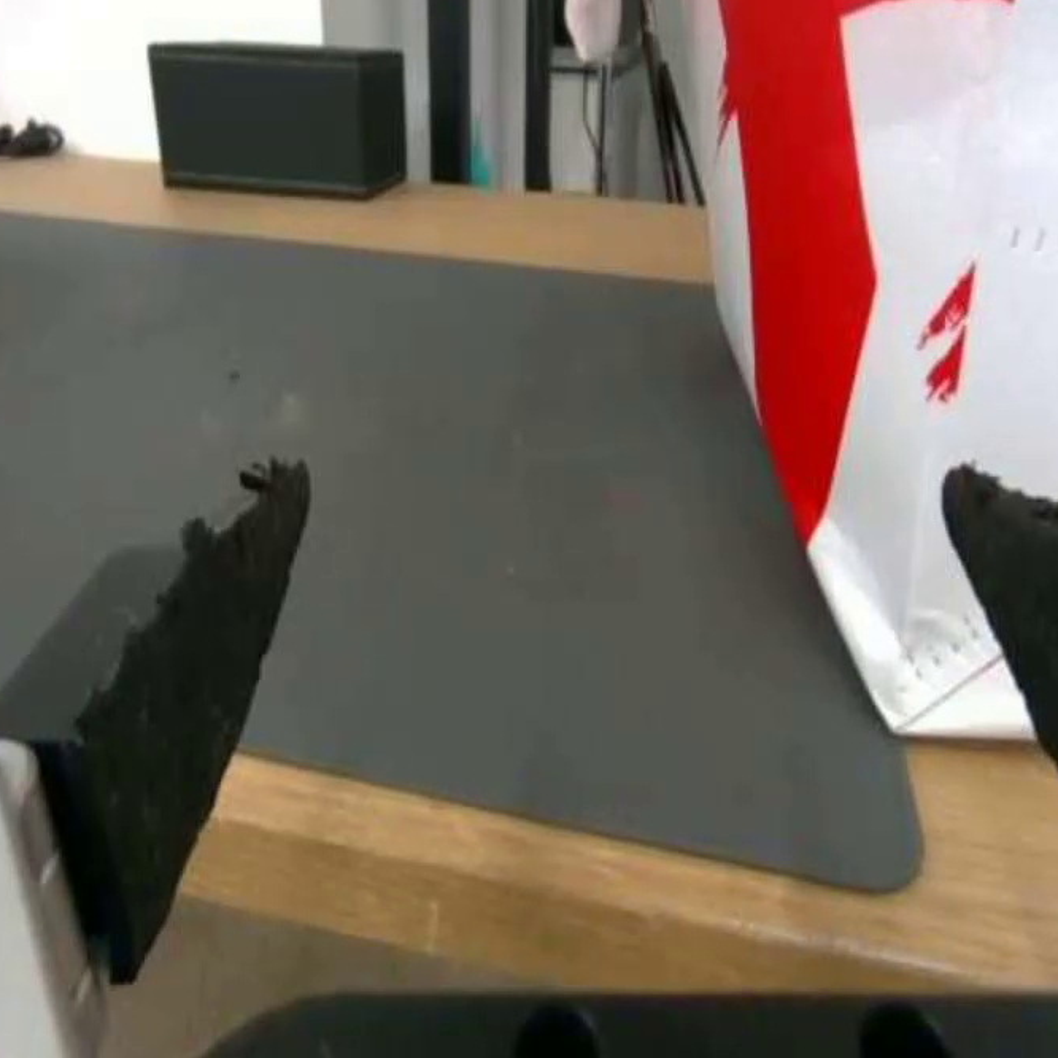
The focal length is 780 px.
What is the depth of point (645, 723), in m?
0.221
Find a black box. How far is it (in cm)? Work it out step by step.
Location: (254, 118)
Opposite edges: (156, 114), (404, 125)
Size in pixels = √((404 - 156)² + (125 - 114)²) = 248 px
Physical size ≈ 22.7 cm
Depth = focal length × physical size / size in pixels = 780 × 22.7 / 248 = 71.4 cm
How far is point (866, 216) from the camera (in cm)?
18.0
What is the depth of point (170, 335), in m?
0.432
